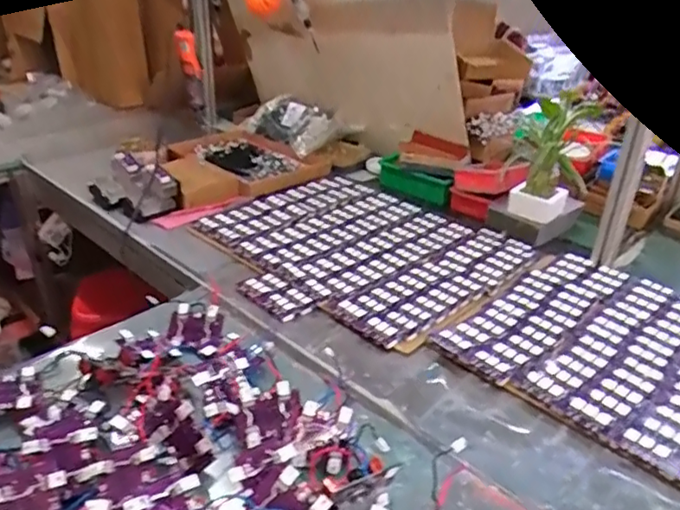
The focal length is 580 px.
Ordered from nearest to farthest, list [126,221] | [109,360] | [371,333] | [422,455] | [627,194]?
[422,455] < [109,360] < [371,333] < [627,194] < [126,221]

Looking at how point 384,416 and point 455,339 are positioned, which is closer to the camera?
point 384,416

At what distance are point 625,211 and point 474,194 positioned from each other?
420mm

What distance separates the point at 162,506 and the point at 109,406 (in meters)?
0.212

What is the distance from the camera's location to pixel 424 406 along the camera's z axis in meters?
0.901

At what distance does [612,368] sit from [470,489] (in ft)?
1.162

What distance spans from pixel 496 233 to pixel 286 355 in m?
0.639

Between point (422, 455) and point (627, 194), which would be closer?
point (422, 455)

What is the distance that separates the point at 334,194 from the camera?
152.8cm

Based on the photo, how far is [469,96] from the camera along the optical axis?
1.478 metres

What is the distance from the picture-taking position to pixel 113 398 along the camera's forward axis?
33.62 inches

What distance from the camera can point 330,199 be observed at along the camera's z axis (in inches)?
59.65

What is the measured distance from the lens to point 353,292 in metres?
1.141

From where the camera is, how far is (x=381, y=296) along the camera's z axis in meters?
1.127

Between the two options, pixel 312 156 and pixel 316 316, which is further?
pixel 312 156

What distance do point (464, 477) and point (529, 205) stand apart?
76.8 cm

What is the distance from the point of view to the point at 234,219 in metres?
1.388

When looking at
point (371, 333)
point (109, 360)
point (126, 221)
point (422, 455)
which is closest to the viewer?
point (422, 455)

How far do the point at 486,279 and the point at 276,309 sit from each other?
0.432m

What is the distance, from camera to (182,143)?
1.683 metres

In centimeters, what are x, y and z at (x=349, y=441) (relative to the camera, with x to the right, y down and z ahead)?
(1.4, 25.4, 79.5)

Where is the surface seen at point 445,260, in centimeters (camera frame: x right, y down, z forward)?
(22.7, 1.2, 126.0)

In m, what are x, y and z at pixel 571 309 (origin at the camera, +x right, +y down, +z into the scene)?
(0.438, 0.104, 1.104)
